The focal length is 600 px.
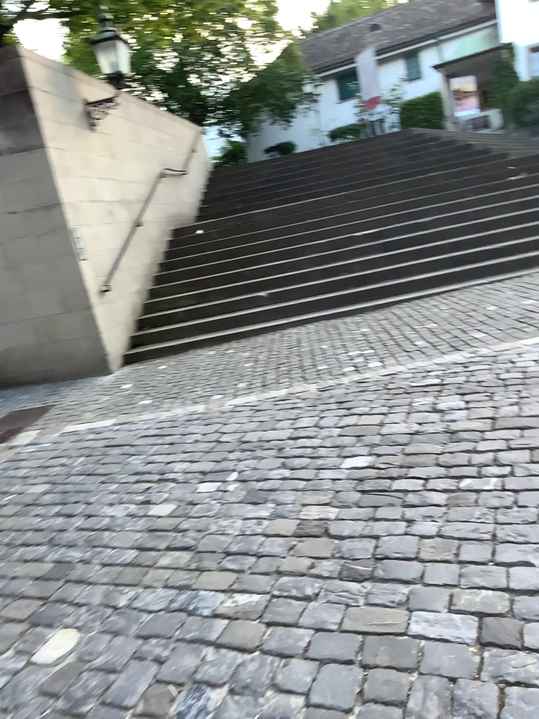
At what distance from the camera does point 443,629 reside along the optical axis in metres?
1.80

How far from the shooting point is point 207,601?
2.21 m

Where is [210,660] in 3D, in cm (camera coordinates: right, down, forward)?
(-18, 98, 191)

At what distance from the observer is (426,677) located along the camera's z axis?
1653 millimetres

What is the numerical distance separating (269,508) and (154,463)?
115cm

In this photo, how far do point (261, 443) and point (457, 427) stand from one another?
1.17 m

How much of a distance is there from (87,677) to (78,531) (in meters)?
1.13

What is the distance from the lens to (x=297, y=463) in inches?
128

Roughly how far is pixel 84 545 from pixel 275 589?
1125 mm

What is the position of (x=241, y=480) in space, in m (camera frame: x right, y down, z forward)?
(-0.14, 0.69, 3.20)

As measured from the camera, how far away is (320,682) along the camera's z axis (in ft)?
5.64

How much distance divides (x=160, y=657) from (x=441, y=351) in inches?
133

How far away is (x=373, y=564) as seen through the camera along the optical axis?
7.18ft

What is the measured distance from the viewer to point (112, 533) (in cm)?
290

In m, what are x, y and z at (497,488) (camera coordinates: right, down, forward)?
(0.96, 0.57, 2.50)

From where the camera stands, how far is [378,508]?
257cm

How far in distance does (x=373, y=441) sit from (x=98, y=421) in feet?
8.54

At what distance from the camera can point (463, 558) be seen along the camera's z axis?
2.10m
